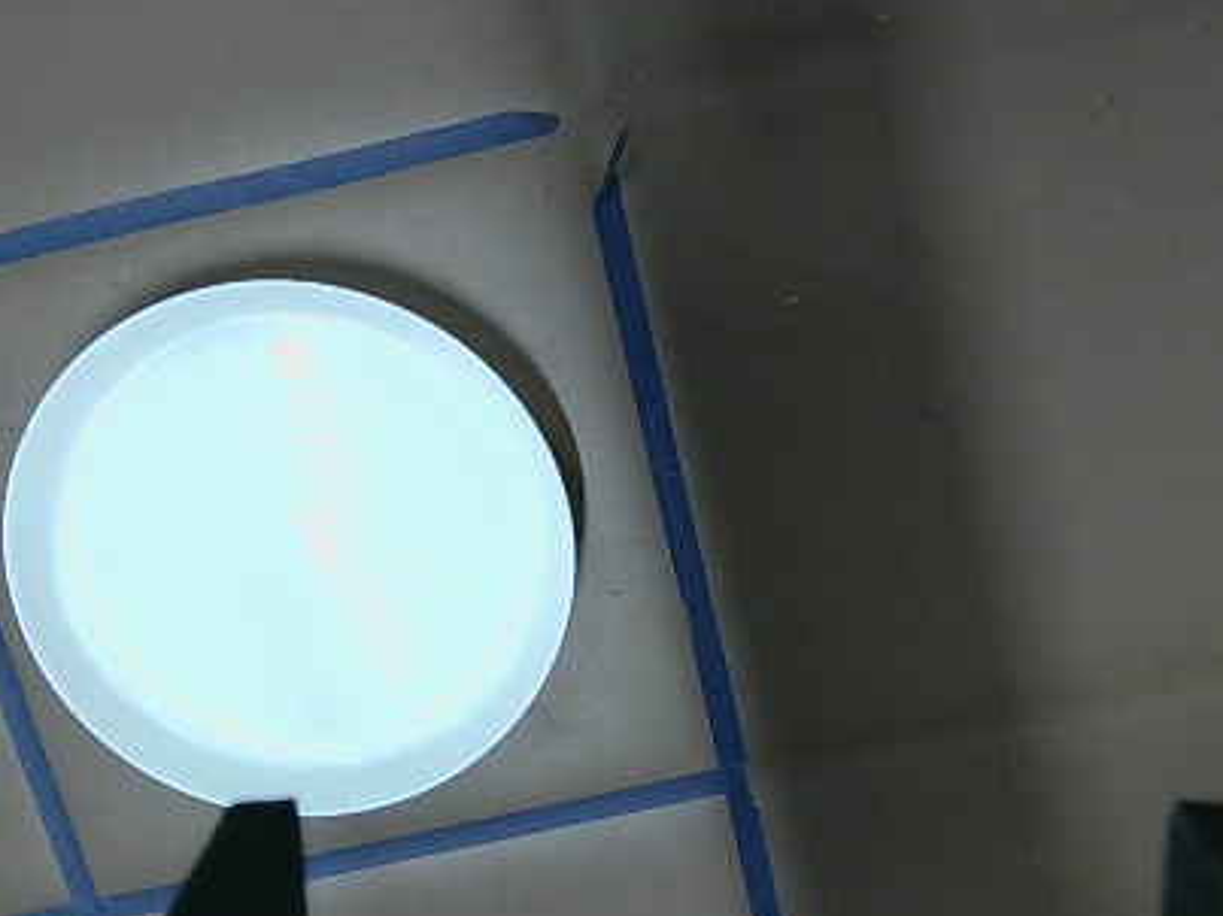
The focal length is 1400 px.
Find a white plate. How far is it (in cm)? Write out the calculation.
Position in the image: (292, 517)
Edge pixels: (4, 516), (571, 574)
Size in the image = sqrt((571 - 4)^2 + (574 - 516)^2) = 570 px
Physical size: about 18.5 cm
Distance from the camera = focal length * physical size / size in the image = 1400 * 18.5 / 570 = 45.4 cm
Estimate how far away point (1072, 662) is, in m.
0.478
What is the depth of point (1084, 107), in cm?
43.1
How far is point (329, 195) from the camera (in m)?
0.439
